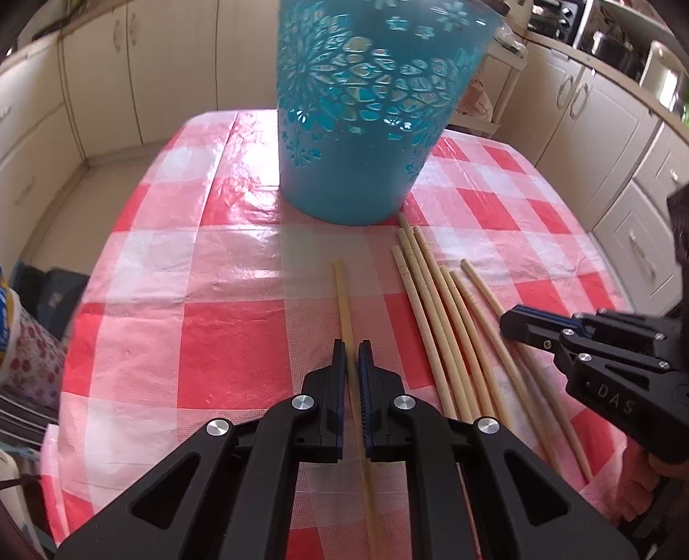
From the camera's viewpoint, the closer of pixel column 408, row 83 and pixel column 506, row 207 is pixel column 408, row 83.
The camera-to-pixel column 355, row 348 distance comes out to 0.133 m.
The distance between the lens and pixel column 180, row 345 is 0.115 m.
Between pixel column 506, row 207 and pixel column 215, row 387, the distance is 0.291 m.
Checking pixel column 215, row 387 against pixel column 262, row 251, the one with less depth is pixel column 215, row 387.
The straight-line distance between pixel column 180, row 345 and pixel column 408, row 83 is 0.164 m.
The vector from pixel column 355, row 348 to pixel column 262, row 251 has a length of 0.078 m.
